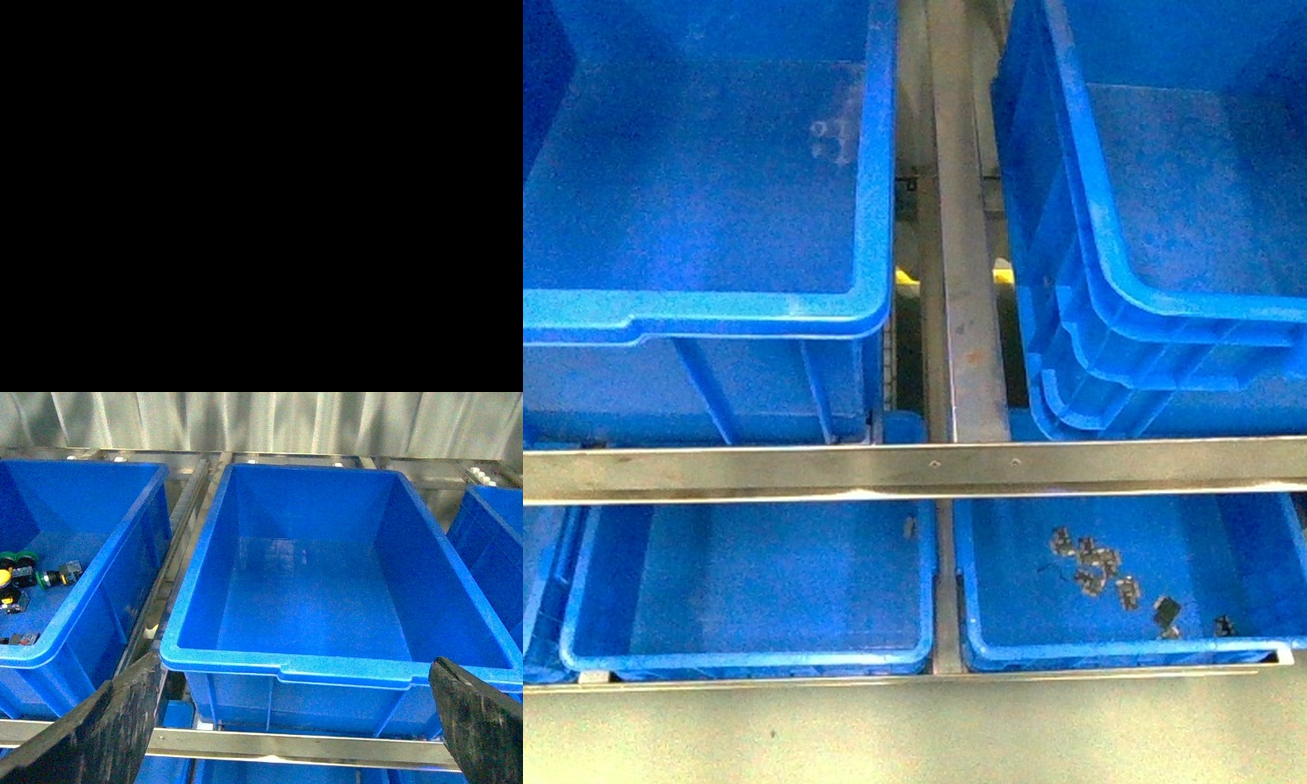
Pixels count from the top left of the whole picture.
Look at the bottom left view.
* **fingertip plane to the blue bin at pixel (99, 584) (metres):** 0.273
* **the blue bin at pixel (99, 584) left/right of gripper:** left
